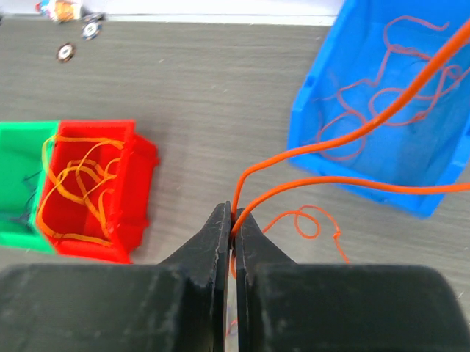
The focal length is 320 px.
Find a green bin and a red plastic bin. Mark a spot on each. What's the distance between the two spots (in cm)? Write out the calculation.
Green bin: pixel (9, 193), depth ~ 47.8 cm
Red plastic bin: pixel (67, 216), depth ~ 43.9 cm
Gap in the image plane ~ 11.4 cm
Depth gap = 47.8 - 43.9 = 3.9 cm
Total distance = sqrt(gap in the image plane**2 + depth gap**2) = sqrt(11.4**2 + 3.9**2) = 12.0 cm
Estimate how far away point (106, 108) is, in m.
0.516
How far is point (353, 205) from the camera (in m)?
0.370
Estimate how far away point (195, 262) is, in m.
0.080
